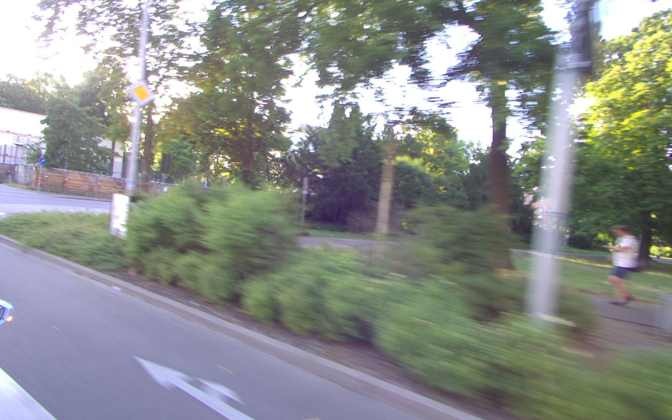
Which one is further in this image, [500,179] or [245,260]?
[500,179]

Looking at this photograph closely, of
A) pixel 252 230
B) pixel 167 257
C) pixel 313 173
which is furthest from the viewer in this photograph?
pixel 313 173

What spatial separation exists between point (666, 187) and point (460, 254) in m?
28.9

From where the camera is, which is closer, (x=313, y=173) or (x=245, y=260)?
(x=245, y=260)

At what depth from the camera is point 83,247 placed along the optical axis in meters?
6.46

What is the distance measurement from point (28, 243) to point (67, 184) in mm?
31161

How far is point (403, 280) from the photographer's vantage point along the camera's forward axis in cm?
430

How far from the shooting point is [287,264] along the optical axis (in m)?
5.29

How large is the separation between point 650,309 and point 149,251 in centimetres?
1134

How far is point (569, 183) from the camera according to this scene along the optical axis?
397cm

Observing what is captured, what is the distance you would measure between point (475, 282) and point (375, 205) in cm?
1825

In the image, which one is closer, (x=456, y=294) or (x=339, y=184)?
(x=456, y=294)

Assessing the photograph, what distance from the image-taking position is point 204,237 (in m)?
5.53

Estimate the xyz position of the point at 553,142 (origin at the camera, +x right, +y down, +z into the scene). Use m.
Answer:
(2.49, -0.85, 3.98)

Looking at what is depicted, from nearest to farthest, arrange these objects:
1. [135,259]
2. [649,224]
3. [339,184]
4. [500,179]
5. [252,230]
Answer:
[252,230] < [135,259] < [500,179] < [339,184] < [649,224]

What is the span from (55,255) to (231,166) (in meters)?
15.3

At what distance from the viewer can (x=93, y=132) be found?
32.6 metres

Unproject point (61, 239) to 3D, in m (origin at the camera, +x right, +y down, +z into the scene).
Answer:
(-5.60, 0.40, 7.00)

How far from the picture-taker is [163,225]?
5.90 metres

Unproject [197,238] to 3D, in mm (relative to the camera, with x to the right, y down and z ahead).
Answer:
(-2380, 318, 5869)

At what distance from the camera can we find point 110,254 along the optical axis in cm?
657

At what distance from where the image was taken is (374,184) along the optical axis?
26.5 metres

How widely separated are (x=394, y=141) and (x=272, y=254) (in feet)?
10.7
